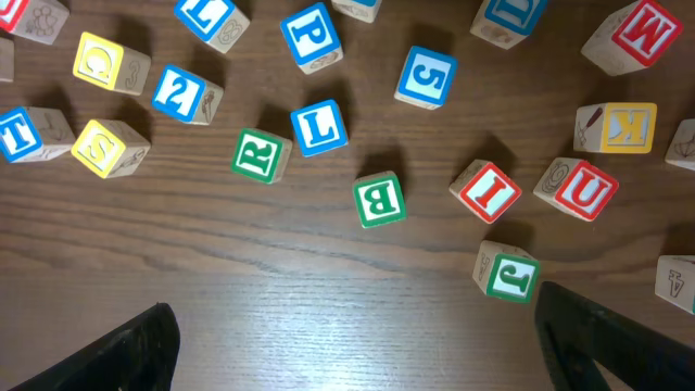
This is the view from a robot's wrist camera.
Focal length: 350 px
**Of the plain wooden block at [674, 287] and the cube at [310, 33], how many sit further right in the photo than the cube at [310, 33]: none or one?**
one

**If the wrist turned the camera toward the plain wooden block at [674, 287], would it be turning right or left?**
right

